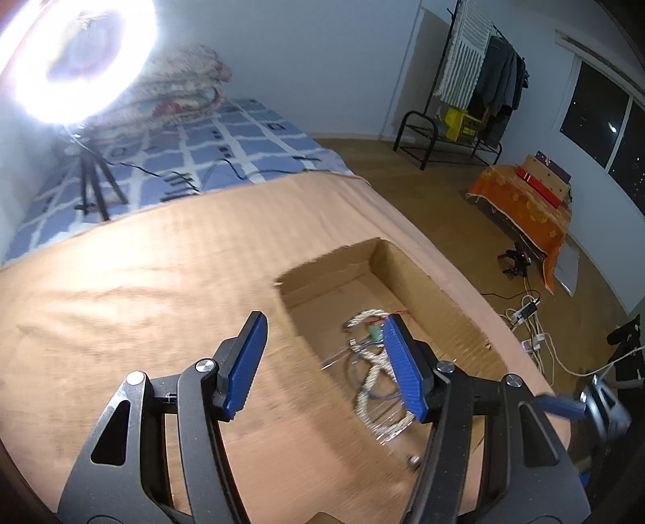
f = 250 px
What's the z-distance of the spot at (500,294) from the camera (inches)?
33.9 inches.
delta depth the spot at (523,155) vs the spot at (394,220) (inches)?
60.1 inches.
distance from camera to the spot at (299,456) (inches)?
7.0 inches.
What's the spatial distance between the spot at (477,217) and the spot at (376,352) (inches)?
55.4 inches.
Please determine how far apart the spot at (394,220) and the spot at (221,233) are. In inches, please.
13.1 inches.
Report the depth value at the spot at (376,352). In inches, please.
10.5 inches.
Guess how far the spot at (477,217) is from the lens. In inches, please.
51.5 inches.
